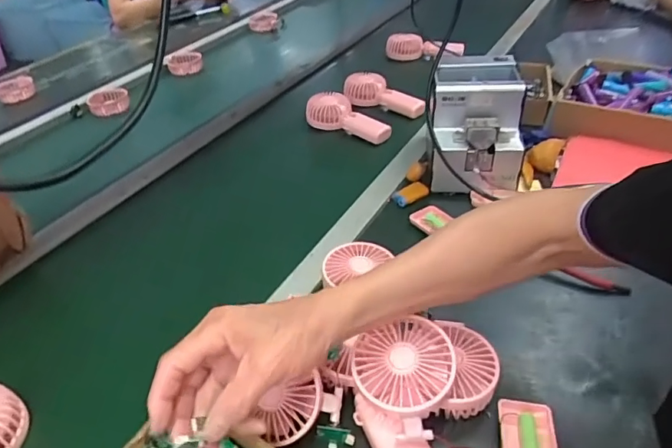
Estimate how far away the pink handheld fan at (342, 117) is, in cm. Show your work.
Opposite edges: (306, 105), (391, 129)
Physical span ≈ 17.1 cm
Span in pixels = sqrt((391 - 306)^2 + (129 - 105)^2) = 88 px
Focal length ≈ 490 px
Depth = focal length * physical span / span in pixels = 490 * 17.1 / 88 = 95.2 cm
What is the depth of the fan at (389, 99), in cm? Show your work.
Opposite edges: (343, 84), (424, 103)
Physical span ≈ 16.9 cm
Span in pixels = sqrt((424 - 343)^2 + (103 - 84)^2) = 83 px
Depth = focal length * physical span / span in pixels = 490 * 16.9 / 83 = 99.8 cm
